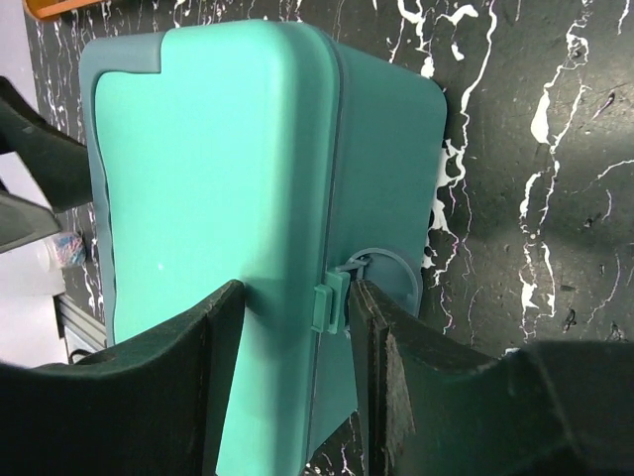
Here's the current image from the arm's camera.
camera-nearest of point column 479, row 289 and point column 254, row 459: Point column 254, row 459
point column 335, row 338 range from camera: 178 mm
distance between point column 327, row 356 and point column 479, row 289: 126 mm
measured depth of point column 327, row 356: 176 mm
